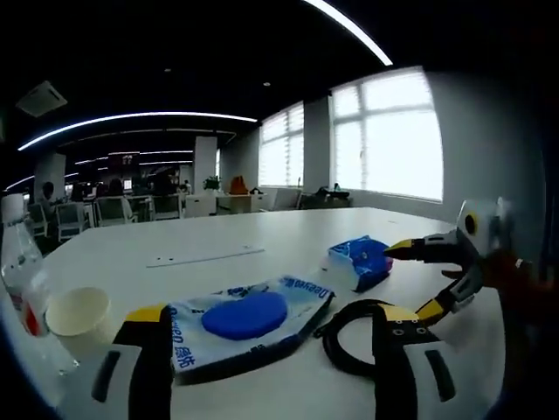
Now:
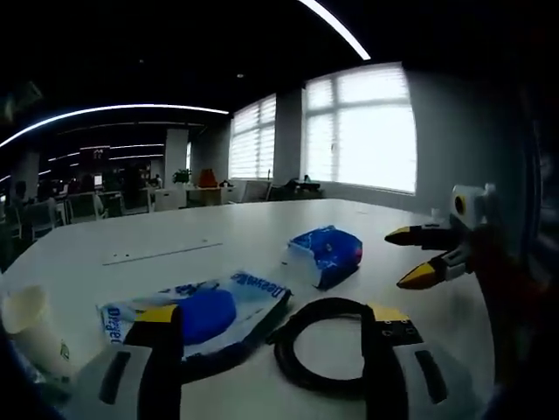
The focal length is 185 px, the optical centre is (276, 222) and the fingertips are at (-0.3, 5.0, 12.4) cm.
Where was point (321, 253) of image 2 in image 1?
[359, 260]
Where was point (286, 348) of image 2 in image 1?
[332, 340]
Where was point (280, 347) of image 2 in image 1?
[327, 339]
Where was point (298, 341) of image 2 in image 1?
[340, 335]
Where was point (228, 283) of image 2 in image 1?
[277, 286]
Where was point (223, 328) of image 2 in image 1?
[278, 324]
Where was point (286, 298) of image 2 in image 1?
[330, 299]
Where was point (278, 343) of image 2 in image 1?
[325, 336]
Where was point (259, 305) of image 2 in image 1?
[308, 305]
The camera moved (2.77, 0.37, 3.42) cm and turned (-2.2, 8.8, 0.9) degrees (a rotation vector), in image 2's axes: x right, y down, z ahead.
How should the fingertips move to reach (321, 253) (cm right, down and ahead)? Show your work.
Same point in image 1: (359, 260)
Lens distortion: small
With the camera's turn undone = (359, 260) rotated by (2.2, -8.8, -0.9) degrees = (327, 250)
Shift in x = 327 − 321 = 6 px, too small to triangulate
Depth ≈ 28.6 cm
Right of the camera ≈ 7.3 cm
Down from the camera ≈ 4.9 cm
From the fingertips = (right, down, depth) − fingertips = (7.3, 4.9, 28.6) − (-0.3, 5.0, 12.4) = (7.6, -0.1, 16.2) cm
Would the fingertips close on that exact spot? no
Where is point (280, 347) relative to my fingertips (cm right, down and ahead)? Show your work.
Same point in image 1: (327, 339)
Lens distortion: too large to triangulate
Depth ≈ 14.4 cm
Right of the camera ≈ 0.4 cm
Down from the camera ≈ 11.7 cm
From the fingertips = (right, down, depth) − fingertips = (0.4, 11.7, 14.4) − (-0.3, 5.0, 12.4) = (0.7, 6.7, 2.0) cm
Would the fingertips close on that exact spot? no
